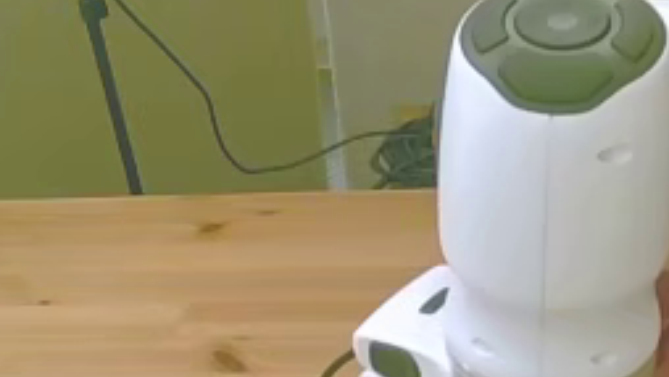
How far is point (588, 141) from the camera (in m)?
0.334
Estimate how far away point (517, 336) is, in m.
0.384
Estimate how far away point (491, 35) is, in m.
0.347
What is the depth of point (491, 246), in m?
0.362
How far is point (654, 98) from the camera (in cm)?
34.0
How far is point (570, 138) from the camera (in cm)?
33.3
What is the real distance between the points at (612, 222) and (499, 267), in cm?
4.3
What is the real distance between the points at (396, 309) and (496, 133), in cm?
14.9
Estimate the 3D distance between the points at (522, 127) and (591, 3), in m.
0.055
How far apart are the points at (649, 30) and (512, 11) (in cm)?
4.7
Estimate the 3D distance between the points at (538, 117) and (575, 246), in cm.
4.7
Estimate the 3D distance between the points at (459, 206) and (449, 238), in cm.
2.1
